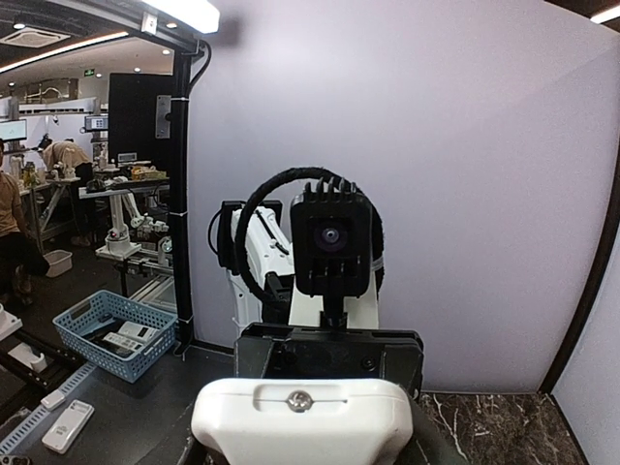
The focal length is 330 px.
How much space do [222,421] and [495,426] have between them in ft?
2.583

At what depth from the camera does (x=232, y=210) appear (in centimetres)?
48.8

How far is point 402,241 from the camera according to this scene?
66.3 centimetres

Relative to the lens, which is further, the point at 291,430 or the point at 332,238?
the point at 332,238

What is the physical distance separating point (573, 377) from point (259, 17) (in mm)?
1139

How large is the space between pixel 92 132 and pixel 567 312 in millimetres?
4406

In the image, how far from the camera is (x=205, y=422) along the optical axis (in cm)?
7.1

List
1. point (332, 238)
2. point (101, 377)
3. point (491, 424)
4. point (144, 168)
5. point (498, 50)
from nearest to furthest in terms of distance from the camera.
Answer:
1. point (332, 238)
2. point (498, 50)
3. point (491, 424)
4. point (101, 377)
5. point (144, 168)

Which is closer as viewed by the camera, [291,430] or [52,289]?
[291,430]

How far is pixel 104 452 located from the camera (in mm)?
452

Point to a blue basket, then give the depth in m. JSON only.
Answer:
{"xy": [107, 329], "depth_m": 0.794}

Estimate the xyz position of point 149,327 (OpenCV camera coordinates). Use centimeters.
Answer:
(-41.2, 25.7, 81.5)

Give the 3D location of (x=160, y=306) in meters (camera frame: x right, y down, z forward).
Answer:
(-0.439, 0.229, 0.957)

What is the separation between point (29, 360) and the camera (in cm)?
60.1

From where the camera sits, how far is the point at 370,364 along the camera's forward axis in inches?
6.23

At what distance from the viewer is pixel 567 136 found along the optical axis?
0.534 m

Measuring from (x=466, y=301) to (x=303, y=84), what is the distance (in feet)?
1.905

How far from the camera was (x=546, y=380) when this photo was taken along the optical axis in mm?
684
